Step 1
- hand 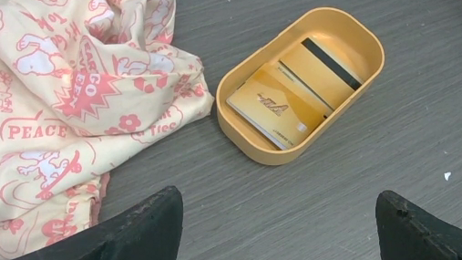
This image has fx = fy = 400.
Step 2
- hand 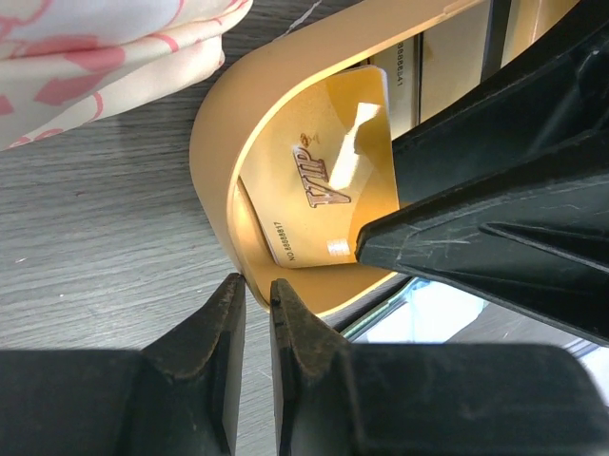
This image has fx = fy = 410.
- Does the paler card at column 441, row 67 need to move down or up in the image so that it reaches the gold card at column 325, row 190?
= down
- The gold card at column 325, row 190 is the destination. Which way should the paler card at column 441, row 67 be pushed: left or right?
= left
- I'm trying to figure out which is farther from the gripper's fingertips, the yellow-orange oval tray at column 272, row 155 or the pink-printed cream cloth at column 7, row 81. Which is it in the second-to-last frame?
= pink-printed cream cloth
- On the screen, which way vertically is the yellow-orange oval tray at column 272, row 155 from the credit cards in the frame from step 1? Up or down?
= down
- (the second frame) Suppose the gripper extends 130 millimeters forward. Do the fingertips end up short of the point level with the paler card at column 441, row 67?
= No.
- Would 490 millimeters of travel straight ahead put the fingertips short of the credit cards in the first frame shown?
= No.
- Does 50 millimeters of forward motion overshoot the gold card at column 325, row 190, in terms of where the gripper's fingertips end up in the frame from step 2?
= Yes.
